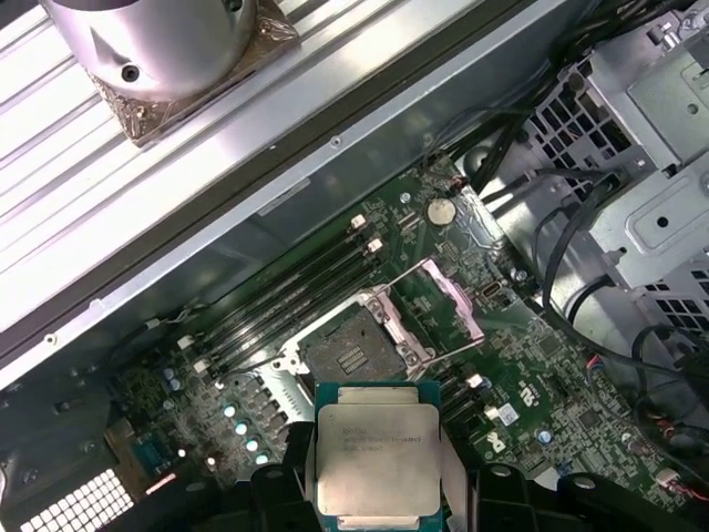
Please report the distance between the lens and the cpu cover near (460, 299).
0.316 metres.
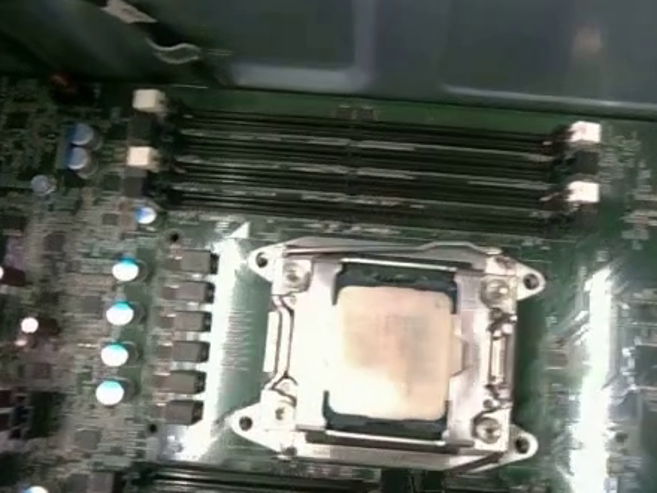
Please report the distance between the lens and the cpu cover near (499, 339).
0.194 metres.
